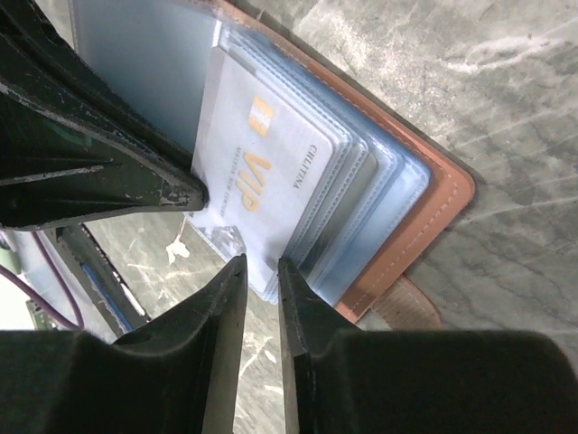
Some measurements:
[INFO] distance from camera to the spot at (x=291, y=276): 116 millimetres
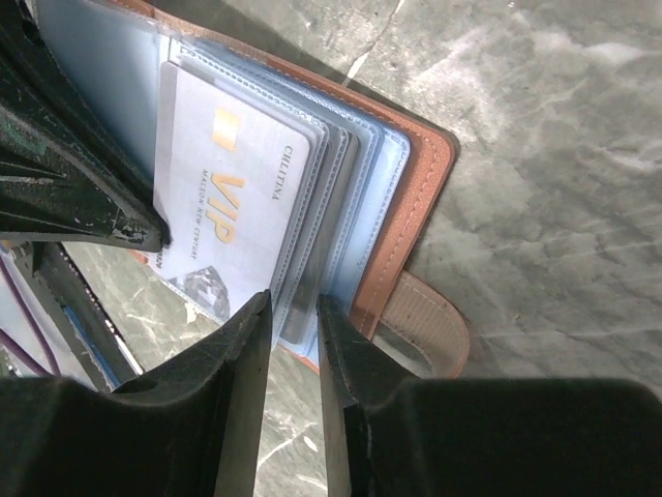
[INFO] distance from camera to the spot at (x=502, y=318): 119 millimetres
